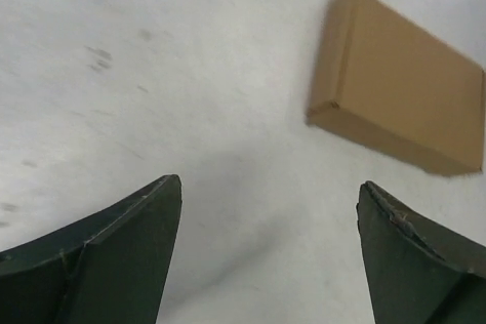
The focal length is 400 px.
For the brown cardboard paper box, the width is 8.5 cm.
